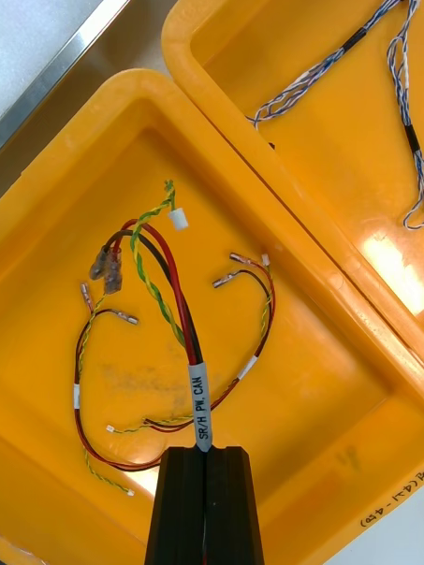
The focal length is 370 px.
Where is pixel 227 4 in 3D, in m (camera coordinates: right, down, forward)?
(0.008, -0.146, 0.190)

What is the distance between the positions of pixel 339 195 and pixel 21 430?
0.316 m

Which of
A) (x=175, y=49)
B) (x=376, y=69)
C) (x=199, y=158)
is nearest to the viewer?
(x=175, y=49)

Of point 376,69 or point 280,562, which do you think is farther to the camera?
point 280,562

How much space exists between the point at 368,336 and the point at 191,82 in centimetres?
18.4

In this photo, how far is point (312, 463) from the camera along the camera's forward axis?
335 mm

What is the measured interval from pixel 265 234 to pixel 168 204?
0.075m

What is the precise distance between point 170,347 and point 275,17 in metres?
0.248

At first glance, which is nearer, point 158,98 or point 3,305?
point 158,98

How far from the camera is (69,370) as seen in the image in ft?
0.956

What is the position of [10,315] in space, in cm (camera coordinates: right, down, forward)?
(-15.3, 2.5, 27.7)

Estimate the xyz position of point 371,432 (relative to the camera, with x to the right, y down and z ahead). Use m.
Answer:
(0.136, 0.128, 0.316)

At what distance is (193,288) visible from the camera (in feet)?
0.936

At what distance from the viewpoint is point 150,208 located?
268mm

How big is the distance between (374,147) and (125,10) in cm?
19.6

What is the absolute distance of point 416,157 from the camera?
0.276m

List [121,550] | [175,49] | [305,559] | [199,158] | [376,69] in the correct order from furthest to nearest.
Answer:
[121,550], [305,559], [376,69], [199,158], [175,49]

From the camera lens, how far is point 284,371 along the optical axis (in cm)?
31.1

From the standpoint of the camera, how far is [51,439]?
30.5 cm

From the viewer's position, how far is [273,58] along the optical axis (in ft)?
0.825

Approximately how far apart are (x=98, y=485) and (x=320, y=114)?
13.84 inches

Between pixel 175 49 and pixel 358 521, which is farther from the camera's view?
pixel 358 521

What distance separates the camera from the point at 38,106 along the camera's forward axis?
226 millimetres
